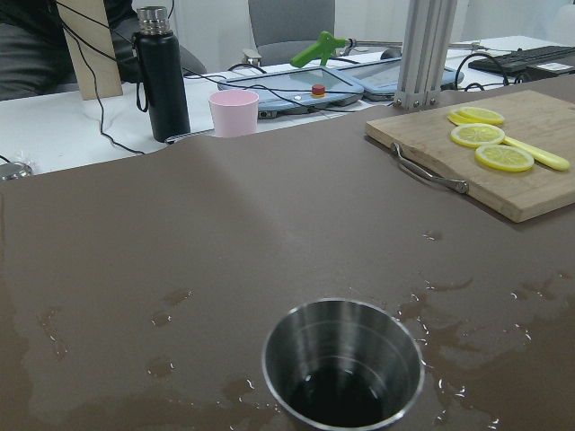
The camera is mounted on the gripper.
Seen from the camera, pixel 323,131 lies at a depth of 56.2 centimeters.
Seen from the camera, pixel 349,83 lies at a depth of 99.7 centimeters.
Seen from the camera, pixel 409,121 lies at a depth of 54.9 centimeters.
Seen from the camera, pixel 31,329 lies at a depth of 27.9 centimeters.
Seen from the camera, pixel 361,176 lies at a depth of 45.9 centimeters.
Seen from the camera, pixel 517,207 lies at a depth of 37.9 centimeters.
